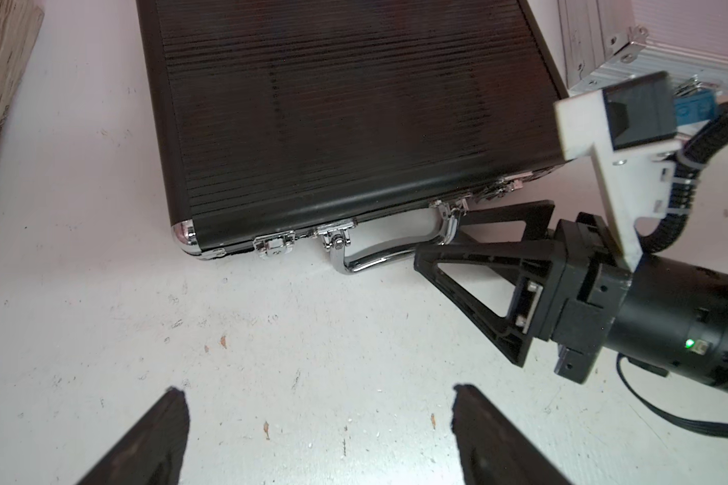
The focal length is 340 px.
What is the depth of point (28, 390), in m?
0.224
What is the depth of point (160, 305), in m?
0.246
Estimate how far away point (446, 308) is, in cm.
27.3
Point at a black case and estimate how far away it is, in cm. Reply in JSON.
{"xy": [356, 85], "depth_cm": 23.6}
